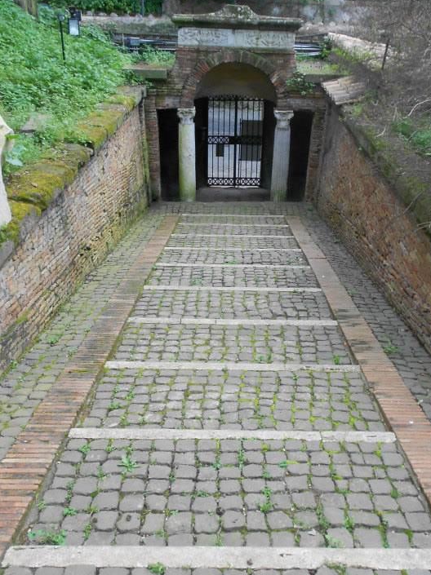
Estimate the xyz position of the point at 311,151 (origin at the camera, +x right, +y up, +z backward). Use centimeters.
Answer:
(247, 352, -1266)

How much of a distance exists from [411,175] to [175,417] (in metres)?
4.02

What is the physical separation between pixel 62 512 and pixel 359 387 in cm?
262

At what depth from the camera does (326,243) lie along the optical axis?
9255 millimetres

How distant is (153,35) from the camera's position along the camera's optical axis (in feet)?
50.7

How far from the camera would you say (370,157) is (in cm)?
761

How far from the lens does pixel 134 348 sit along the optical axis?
5107 mm

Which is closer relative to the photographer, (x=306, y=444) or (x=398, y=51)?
(x=306, y=444)

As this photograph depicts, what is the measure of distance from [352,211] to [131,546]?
22.9ft

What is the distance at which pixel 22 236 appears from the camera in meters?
4.81

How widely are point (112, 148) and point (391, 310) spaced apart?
5.64 meters

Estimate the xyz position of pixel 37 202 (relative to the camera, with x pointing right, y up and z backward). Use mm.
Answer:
(-1786, 856, -5092)

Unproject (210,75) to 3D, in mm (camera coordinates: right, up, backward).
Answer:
(-139, 5670, -13173)

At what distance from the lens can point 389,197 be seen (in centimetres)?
662

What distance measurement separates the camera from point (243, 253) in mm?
8345

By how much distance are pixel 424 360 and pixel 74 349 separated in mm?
3481

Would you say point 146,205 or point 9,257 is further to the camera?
point 146,205

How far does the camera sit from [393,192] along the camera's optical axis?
21.0 ft

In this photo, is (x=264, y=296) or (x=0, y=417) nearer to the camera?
(x=0, y=417)

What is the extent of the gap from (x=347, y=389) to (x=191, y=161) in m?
10.0

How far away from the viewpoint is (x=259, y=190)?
1563 centimetres

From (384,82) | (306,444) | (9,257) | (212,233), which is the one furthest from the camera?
(212,233)

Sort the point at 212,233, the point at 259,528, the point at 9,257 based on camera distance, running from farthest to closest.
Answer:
the point at 212,233
the point at 9,257
the point at 259,528
